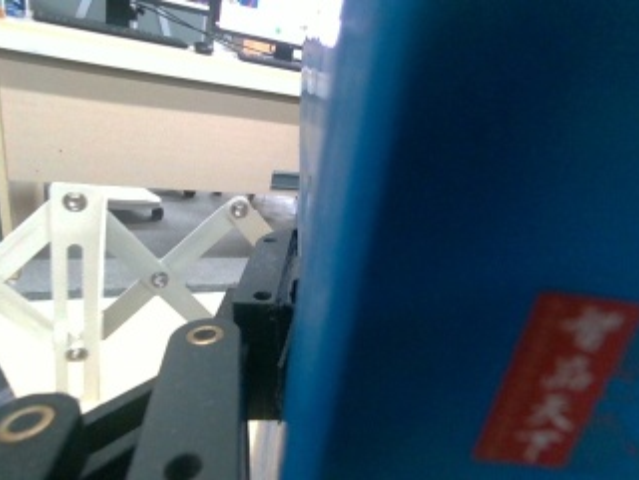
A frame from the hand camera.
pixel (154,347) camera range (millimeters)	337
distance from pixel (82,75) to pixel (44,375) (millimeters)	1150
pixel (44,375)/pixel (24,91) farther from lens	pixel (24,91)
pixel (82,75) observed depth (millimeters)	1190
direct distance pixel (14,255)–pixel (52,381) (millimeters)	123
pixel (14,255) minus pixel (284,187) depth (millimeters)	-1381
